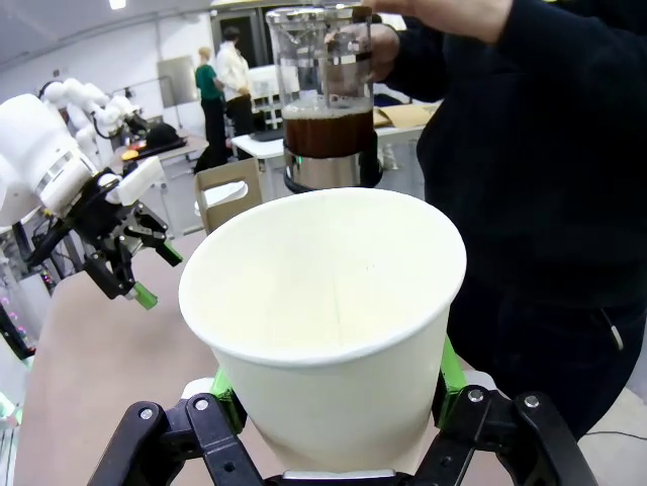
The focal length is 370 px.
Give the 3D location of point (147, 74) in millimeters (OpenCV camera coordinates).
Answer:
(-2882, -2863, 5034)

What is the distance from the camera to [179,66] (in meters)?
5.255

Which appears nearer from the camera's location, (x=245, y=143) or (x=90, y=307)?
(x=90, y=307)

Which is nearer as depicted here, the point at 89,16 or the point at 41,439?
the point at 41,439

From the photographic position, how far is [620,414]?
105.0 cm

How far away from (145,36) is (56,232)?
20.212 ft

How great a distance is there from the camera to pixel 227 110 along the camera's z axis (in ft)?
13.349

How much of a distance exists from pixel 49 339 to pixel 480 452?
70.7 centimetres

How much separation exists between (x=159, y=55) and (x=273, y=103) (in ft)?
7.554

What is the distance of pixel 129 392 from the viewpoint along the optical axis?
0.425 metres

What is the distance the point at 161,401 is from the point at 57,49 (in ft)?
20.745

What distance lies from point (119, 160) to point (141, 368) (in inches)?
74.46

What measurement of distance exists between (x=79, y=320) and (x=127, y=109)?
5.664 ft

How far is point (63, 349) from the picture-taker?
50.8cm

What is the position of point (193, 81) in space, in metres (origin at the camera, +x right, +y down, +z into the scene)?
(-2.194, -2.837, 5.476)

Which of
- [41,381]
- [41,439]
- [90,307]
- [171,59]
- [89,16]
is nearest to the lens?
[41,439]

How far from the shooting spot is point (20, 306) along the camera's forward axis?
165.7cm

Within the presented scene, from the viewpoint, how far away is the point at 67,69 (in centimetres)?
425.5

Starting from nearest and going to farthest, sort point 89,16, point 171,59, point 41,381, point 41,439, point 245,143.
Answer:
point 41,439 < point 41,381 < point 245,143 < point 89,16 < point 171,59

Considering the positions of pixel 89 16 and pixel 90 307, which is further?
pixel 89 16

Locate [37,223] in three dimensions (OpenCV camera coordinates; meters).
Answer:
(-1.647, -0.157, 1.658)

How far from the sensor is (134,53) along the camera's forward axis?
15.700 ft

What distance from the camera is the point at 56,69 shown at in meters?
4.140
